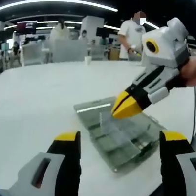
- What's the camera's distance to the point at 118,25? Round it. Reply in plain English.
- The depth of the point at 118,25 is 4.47 m.
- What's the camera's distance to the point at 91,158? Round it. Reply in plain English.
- The depth of the point at 91,158 is 0.21 m.
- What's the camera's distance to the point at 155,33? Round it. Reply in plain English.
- The depth of the point at 155,33 is 0.12 m.
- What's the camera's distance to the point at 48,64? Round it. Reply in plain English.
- The depth of the point at 48,64 is 0.95 m.
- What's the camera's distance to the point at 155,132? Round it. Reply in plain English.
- The depth of the point at 155,132 is 0.24 m.
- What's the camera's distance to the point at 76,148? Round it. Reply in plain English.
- The depth of the point at 76,148 is 0.08 m.
